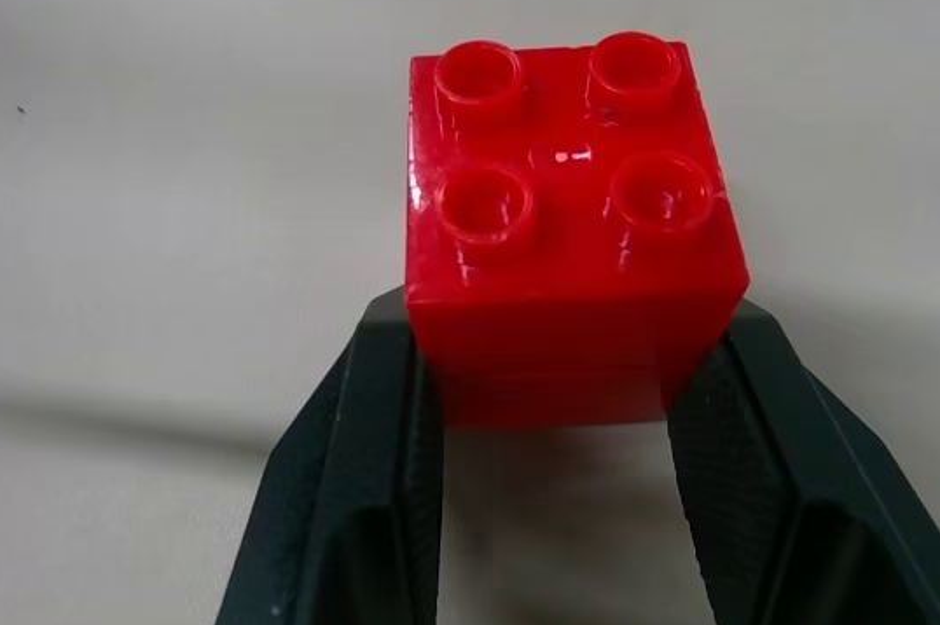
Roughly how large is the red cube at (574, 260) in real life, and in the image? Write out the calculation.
Physical size: about 4.4 cm
Edge pixels: (564, 49), (583, 423)
Size in pixels = sqrt((583 - 564)^2 + (423 - 49)^2) = 374 px
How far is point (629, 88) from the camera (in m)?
0.072
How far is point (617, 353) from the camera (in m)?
0.075
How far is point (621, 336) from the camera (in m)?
0.071
